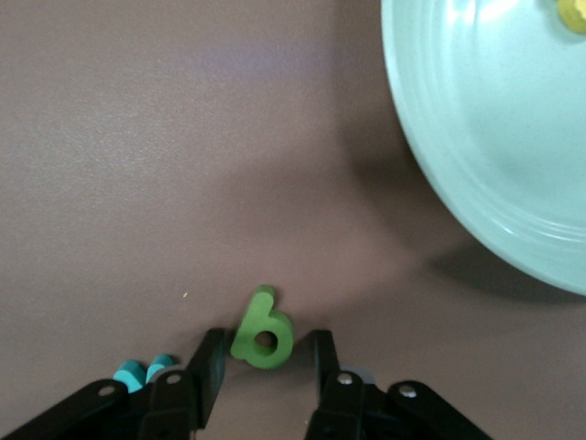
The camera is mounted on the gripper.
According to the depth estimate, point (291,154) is 14 centimeters from the camera.
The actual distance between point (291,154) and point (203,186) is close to 4 centimeters.
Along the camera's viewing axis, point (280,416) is 16 centimeters out.
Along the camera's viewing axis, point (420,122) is 12 centimeters out.
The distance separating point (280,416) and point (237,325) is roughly 5 centimeters.
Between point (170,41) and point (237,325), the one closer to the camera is point (170,41).
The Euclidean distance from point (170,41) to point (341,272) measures 11 centimeters.
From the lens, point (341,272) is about 15 centimeters away.
